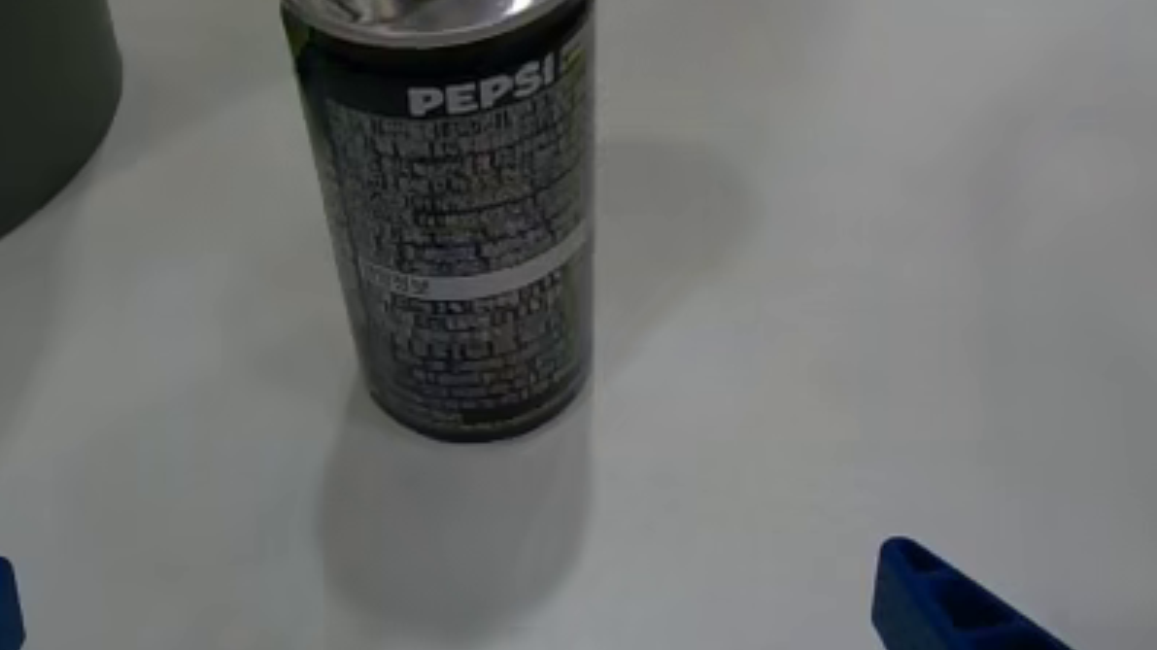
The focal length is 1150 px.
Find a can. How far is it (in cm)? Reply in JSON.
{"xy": [447, 68], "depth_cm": 17.2}
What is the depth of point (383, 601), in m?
0.218
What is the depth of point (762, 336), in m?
0.256
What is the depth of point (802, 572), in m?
0.216
